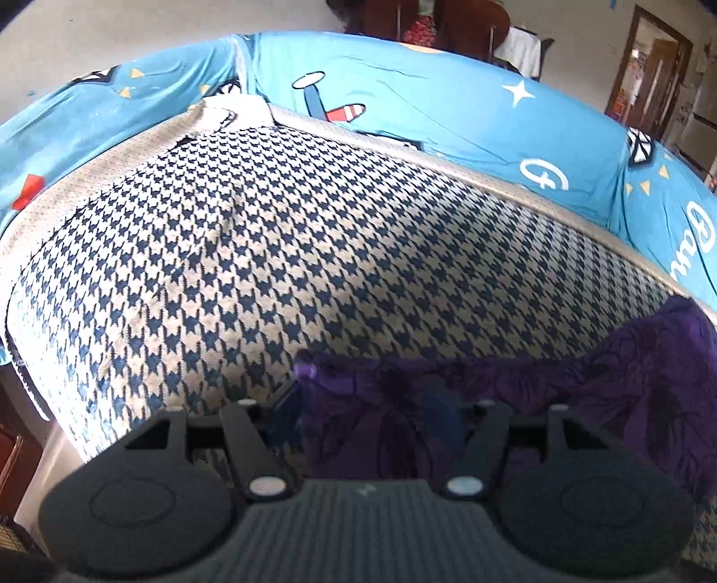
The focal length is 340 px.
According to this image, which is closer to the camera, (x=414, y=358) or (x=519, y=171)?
(x=414, y=358)

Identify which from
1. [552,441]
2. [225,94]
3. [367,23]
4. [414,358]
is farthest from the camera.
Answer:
[367,23]

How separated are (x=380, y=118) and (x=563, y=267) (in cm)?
36.0

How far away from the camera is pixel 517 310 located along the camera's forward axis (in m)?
0.293

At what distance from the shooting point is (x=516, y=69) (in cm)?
135.9

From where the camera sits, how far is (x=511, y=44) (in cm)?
124.8

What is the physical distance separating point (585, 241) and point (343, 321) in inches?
14.30

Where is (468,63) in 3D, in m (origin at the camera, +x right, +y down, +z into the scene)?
(0.156, -0.373, 0.391)

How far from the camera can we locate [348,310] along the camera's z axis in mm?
271

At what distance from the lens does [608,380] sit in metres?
0.218

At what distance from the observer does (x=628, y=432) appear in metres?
0.191

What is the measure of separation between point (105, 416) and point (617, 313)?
19.77 inches

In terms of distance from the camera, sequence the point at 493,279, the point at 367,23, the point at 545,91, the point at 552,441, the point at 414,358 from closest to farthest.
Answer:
the point at 552,441 → the point at 414,358 → the point at 493,279 → the point at 545,91 → the point at 367,23

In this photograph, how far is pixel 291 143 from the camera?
452mm

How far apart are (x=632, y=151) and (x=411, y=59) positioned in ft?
1.207

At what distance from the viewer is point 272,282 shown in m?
0.281

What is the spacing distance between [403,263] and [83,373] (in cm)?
30.4

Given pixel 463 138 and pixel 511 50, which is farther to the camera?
pixel 511 50

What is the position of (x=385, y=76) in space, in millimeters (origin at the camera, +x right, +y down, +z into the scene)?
(31, -370, 440)

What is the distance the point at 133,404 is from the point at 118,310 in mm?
90

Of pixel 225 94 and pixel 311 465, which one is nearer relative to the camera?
pixel 311 465

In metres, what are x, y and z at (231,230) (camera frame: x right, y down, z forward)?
(-0.136, -0.079, 0.313)

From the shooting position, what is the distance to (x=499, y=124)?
409mm
